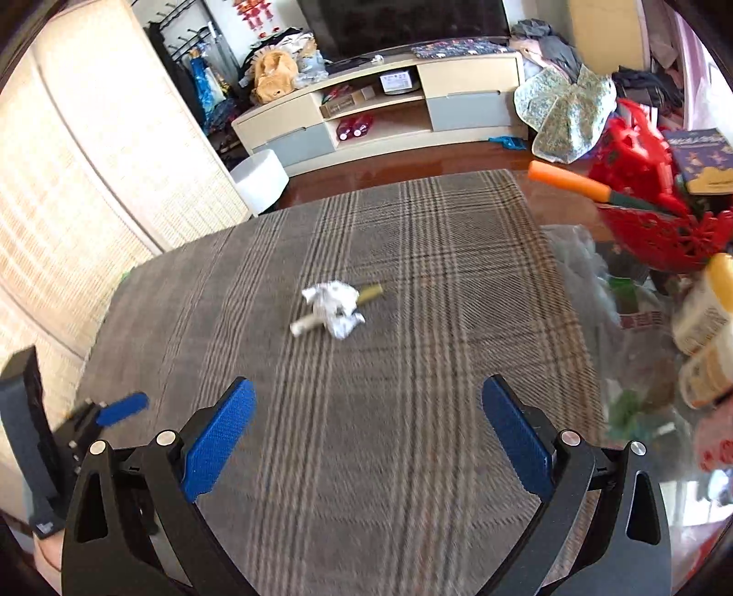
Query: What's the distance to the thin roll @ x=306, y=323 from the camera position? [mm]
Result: 282 mm
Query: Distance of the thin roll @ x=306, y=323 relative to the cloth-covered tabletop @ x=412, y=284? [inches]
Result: 4.5 in
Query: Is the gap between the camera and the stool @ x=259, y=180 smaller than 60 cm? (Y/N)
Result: N
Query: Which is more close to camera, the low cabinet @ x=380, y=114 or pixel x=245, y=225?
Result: pixel x=245, y=225
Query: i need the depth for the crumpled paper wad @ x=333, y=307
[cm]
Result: 24.3 cm
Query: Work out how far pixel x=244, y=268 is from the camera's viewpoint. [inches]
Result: 15.3 in
